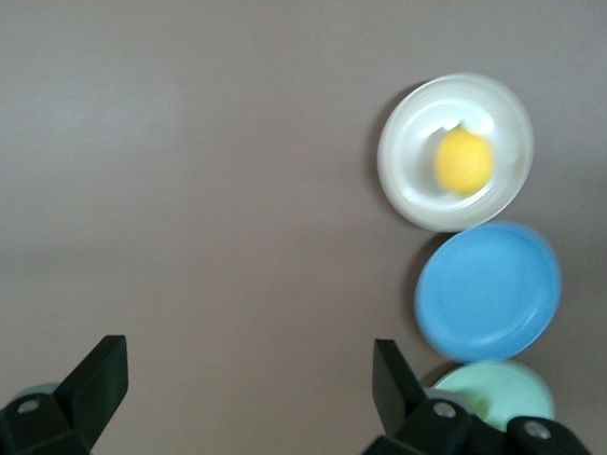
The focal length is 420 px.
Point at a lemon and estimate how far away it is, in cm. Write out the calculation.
Position in the image: (465, 161)
Edge pixels: (449, 191), (477, 135)
Size in pixels = sqrt((477 - 449)^2 + (191 - 135)^2) = 63 px
Physical size ≈ 7.4 cm
Depth = focal length * physical size / size in pixels = 420 * 7.4 / 63 = 49.3 cm
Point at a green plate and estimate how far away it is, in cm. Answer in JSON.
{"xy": [511, 384], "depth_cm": 60.6}
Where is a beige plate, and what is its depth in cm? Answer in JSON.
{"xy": [403, 159], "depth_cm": 54.6}
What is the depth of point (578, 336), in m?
0.608
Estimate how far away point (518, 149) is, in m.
0.544
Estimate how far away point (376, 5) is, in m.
0.524
